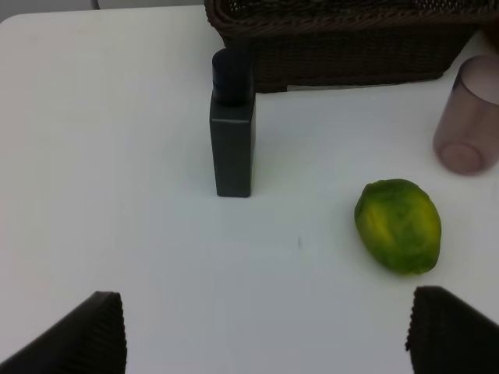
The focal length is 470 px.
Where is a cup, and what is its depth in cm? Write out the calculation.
Position in the image: (467, 125)
Endpoints: (465, 61), (465, 174)
Apparent span = 174 − 61 = 113 px
Real span ≈ 10.9 cm
Depth = focal length × real span / apparent span = 470 × 10.9 / 113 = 45.3 cm
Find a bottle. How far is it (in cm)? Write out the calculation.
Position in the image: (233, 132)
Endpoints: (209, 121), (254, 122)
Apparent span = √((254 − 209)² + (122 − 121)²) = 45 px
Real span ≈ 3.5 cm
Depth = focal length × real span / apparent span = 470 × 3.5 / 45 = 36.6 cm
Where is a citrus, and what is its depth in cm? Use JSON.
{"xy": [398, 226], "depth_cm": 37.9}
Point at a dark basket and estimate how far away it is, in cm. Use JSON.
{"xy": [343, 39], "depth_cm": 48.1}
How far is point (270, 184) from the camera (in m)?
0.47
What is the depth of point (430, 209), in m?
0.38
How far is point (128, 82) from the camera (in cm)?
56.8
